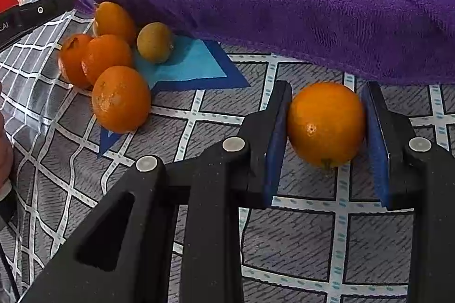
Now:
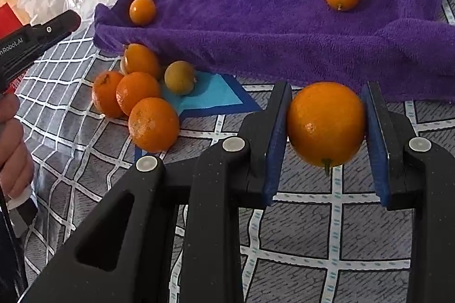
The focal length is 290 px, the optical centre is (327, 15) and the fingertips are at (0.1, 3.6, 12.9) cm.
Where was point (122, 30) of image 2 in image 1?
out of view
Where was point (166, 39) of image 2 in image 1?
out of view
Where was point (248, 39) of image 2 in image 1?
out of view
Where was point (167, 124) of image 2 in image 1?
[136, 99]
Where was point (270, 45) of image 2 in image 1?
[264, 5]
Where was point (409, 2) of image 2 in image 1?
out of view
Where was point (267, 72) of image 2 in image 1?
[259, 40]
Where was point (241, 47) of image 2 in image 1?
[227, 6]
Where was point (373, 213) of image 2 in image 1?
[387, 227]
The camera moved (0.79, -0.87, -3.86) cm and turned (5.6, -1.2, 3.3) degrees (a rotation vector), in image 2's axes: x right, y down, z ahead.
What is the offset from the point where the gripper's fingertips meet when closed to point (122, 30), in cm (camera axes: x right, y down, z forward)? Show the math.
Match in image 1: out of view, so can't triangulate
Estimated depth ≈ 23.5 cm
Right of the camera ≈ -20.3 cm
Down from the camera ≈ 1.4 cm
Offset = (right, down, depth) − fingertips = (-20.3, 1.4, 23.5) − (0.1, 3.6, 12.9) = (-20.4, -2.2, 10.6) cm
Between the fingers? no
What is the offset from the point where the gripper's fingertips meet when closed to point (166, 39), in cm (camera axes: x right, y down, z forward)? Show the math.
Match in image 1: out of view, so can't triangulate
Estimated depth ≈ 21.4 cm
Right of the camera ≈ -13.3 cm
Down from the camera ≈ 2.0 cm
Offset = (right, down, depth) − fingertips = (-13.3, 2.0, 21.4) − (0.1, 3.6, 12.9) = (-13.4, -1.6, 8.5) cm
Between the fingers? no
